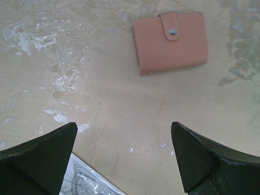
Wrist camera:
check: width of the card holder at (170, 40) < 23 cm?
Yes
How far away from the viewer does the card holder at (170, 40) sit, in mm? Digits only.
219
